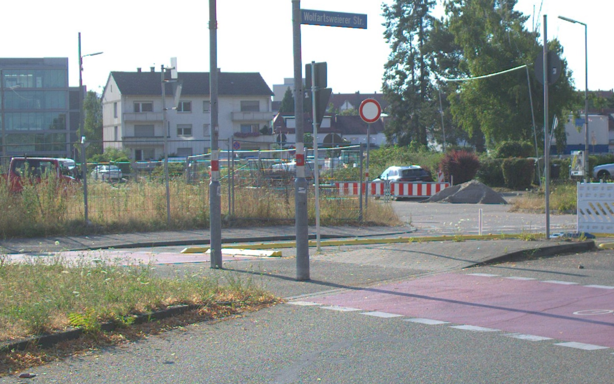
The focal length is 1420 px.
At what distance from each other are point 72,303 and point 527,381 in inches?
185

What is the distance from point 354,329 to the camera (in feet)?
41.5

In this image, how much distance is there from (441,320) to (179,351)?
3.03 meters

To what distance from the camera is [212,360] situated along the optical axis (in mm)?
10786

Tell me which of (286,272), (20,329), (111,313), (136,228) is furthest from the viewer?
(136,228)

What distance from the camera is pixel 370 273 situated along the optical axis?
18.6 m

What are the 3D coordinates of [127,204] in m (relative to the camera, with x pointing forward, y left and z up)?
(31.17, 3.95, -0.28)

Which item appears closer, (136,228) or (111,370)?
(111,370)

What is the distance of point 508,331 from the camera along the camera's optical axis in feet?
40.9

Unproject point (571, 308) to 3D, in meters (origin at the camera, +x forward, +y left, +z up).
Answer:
(14.20, -2.66, -1.16)

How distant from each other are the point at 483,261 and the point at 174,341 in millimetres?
9032

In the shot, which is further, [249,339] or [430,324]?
[430,324]

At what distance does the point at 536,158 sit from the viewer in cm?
6993

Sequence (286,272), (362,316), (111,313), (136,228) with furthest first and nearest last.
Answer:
(136,228) > (286,272) > (362,316) > (111,313)

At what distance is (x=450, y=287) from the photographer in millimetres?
16659

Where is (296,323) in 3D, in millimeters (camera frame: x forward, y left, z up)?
(13217, 95, -1217)

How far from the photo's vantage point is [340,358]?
424 inches

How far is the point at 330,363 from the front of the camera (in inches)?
417

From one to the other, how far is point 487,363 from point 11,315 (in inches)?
159

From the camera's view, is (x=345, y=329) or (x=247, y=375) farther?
(x=345, y=329)

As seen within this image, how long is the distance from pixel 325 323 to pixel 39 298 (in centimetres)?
292

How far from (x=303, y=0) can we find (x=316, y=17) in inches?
10.6

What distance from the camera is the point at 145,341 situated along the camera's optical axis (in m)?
12.0
